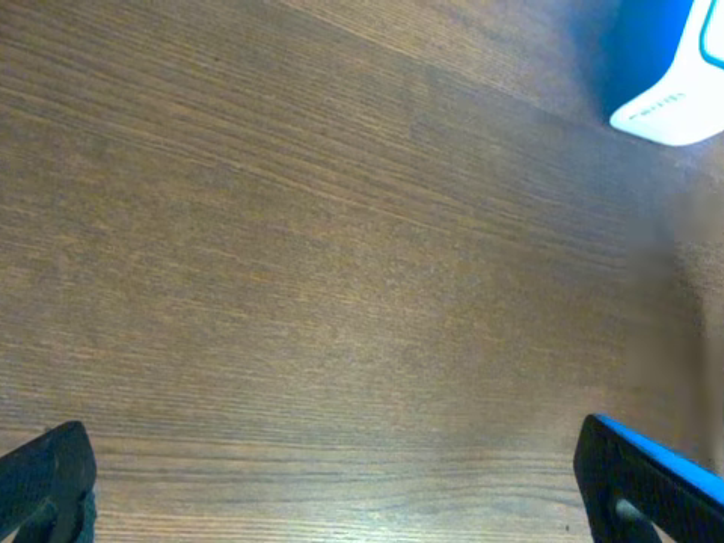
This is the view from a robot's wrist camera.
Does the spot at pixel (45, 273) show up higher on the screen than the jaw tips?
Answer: Yes.
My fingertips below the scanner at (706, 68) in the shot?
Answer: Yes.
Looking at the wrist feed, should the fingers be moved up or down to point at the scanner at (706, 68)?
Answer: Should be up.
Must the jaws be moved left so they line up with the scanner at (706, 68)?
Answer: No.
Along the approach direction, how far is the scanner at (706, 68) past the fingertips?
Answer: 264 millimeters forward.
